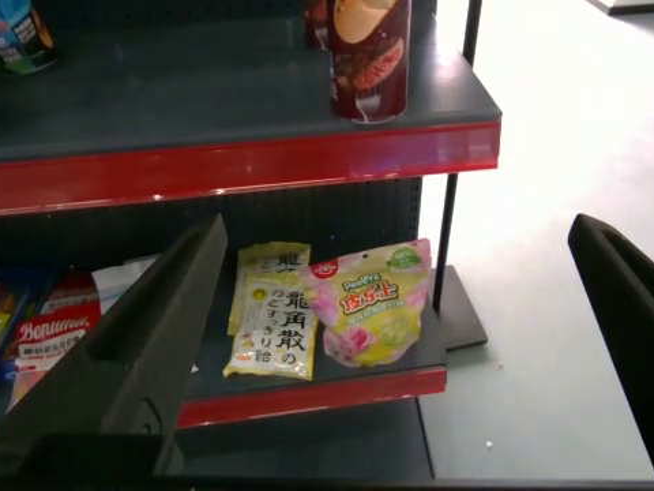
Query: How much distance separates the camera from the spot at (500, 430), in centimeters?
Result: 107.7 centimeters.
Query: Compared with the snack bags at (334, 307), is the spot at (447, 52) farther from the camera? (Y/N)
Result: N.
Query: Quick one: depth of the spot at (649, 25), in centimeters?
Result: Around 242.5 centimeters.
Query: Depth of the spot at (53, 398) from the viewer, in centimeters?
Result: Its depth is about 7.3 centimeters.
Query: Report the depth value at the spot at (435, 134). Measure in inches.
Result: About 14.4 inches from the camera.
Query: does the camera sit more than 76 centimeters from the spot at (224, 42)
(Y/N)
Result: N.
